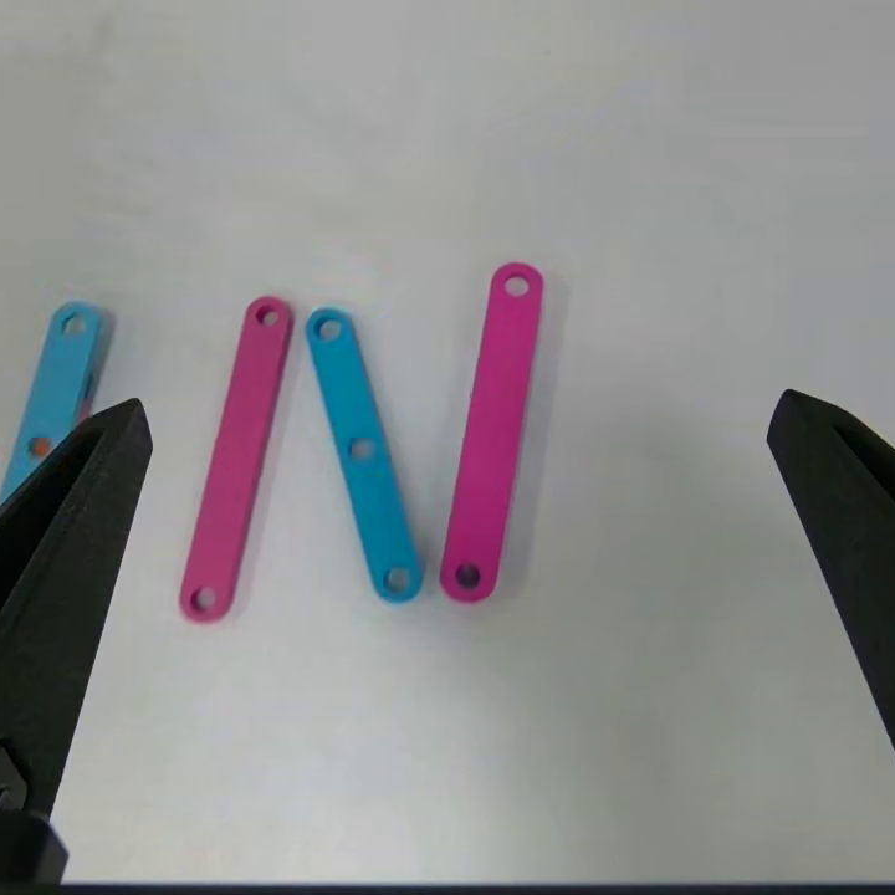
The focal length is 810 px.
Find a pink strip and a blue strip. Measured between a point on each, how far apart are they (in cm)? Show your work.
Pink strip: at (267, 325), depth ≈ 31.8 cm
Blue strip: at (333, 343), depth ≈ 31.5 cm
Offset in the image plane ≈ 2.7 cm
Depth offset = 31.8 - 31.5 = 0.3 cm
Distance = √(offset in the image plane² + depth offset²) = √(2.7² + 0.3²) = 2.7 cm
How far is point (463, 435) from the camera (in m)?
0.307
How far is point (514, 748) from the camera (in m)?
0.273
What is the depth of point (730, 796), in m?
0.263
